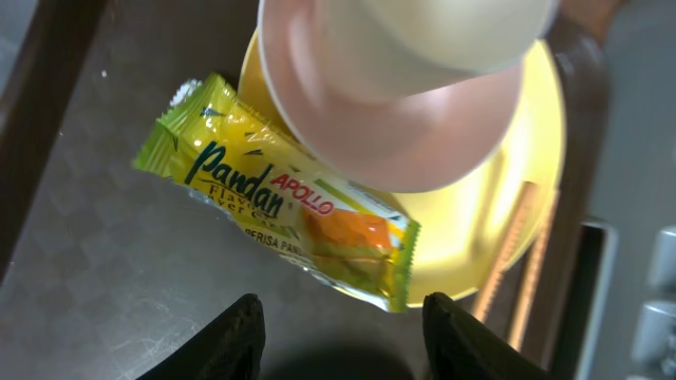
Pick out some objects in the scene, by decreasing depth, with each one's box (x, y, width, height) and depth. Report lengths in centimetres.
wooden chopstick: [508, 192, 51, 158]; 21.7 cm
yellow plate: [239, 33, 326, 274]; 19.9 cm
wooden chopstick: [472, 182, 66, 140]; 17.9 cm
pink saucer: [259, 0, 263, 192]; 16.0 cm
yellow snack packet: [134, 74, 285, 237]; 12.9 cm
white cup: [315, 0, 243, 102]; 11.7 cm

